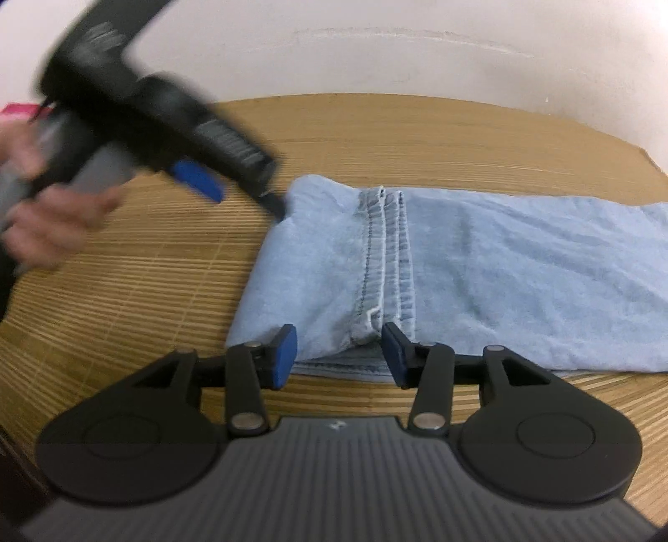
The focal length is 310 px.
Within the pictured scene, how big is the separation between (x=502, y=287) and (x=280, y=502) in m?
0.18

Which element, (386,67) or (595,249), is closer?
(595,249)

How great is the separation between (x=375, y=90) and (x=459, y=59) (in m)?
0.19

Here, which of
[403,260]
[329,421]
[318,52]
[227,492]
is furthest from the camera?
[318,52]

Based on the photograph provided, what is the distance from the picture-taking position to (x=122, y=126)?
11.0cm

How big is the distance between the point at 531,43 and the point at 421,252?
2.057ft

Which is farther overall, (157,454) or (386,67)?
(386,67)

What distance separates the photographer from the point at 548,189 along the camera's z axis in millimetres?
263

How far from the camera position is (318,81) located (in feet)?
1.75

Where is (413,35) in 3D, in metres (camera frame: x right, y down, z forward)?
(0.161, -0.448, 0.455)

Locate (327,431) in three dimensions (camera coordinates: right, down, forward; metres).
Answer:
(0.000, 0.032, 0.056)

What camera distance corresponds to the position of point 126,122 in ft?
0.35

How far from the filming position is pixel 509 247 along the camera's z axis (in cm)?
19.8

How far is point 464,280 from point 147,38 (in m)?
0.74

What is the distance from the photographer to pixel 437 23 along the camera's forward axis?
1.414ft

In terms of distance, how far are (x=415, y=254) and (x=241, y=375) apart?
15.4 cm

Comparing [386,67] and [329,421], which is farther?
[386,67]

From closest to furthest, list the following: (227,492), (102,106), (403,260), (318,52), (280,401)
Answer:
(227,492) < (102,106) < (280,401) < (403,260) < (318,52)

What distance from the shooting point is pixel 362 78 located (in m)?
0.53

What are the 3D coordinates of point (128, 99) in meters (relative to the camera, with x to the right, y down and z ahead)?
(-0.086, -0.073, 0.098)

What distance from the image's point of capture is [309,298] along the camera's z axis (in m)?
0.17

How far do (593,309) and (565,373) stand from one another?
0.06 meters

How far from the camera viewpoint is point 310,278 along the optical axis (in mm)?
191
